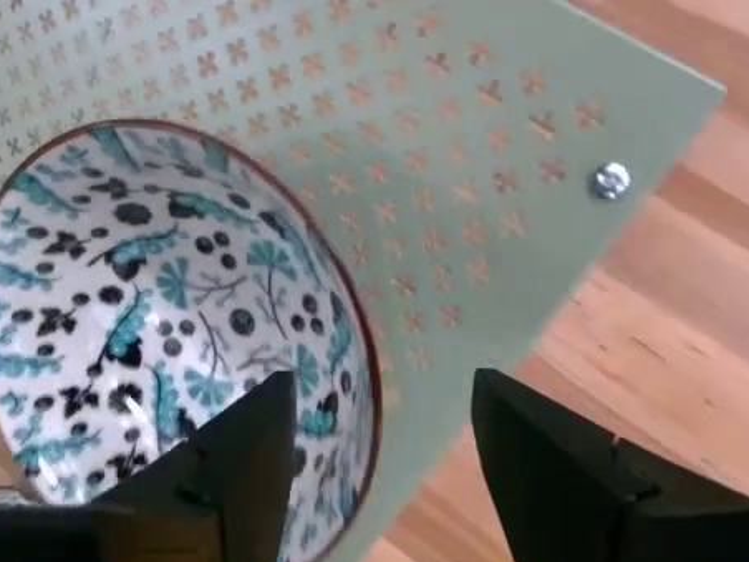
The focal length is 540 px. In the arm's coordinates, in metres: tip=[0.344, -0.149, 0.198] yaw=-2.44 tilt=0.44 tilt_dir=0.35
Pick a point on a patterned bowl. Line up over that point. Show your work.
Patterned bowl: at (161, 287)
Spot straight below the gripper: (449, 328)
Gap right in the image ≈ -0.090 m
Gap up in the image ≈ 0.008 m
Image right, in the arm's axes = (cos(yaw), sin(yaw)) = (cos(-2.44), sin(-2.44)) = (-0.764, -0.645)
Image up, in the arm's axes = (-sin(yaw), cos(yaw)) = (0.645, -0.764)
Move = gap right · image right + gap up · image up = -0.090 · (-0.764, -0.645) + 0.008 · (0.645, -0.764) = (0.074, 0.052) m
Target = tip + move = (0.344, -0.149) + (0.074, 0.052) = (0.418, -0.097) m
Length of the move = √(0.074² + 0.052²) = 0.090 m
Lined up before the move (within 0.02 m)? 0.090 ≥ 0.02, so no
